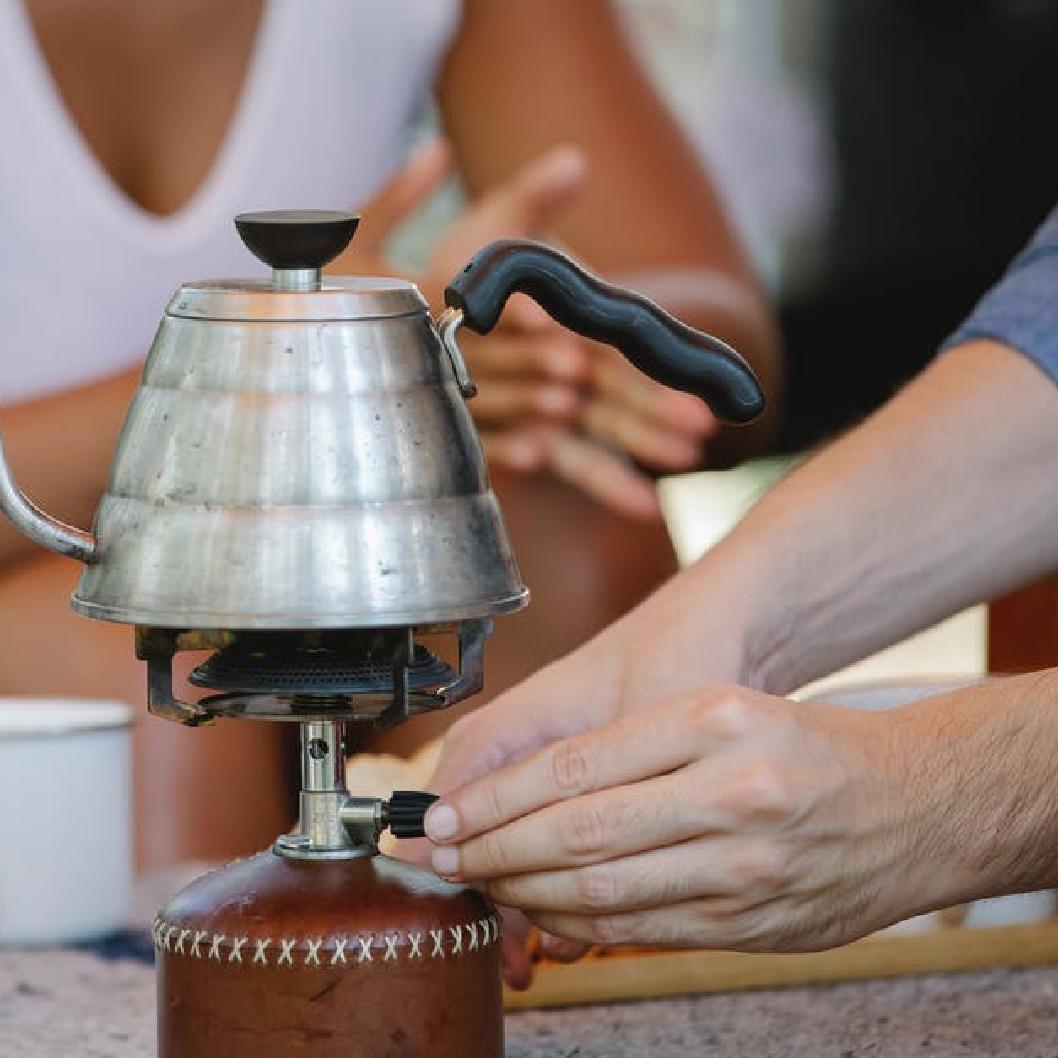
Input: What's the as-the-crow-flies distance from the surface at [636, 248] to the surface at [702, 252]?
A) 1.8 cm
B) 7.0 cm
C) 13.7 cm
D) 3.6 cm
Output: D)
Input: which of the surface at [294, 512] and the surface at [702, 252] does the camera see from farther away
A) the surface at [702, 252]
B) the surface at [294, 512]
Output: A)
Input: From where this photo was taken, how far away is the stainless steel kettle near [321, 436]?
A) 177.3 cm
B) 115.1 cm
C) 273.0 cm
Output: B)
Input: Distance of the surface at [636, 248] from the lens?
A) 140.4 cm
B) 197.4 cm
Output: B)
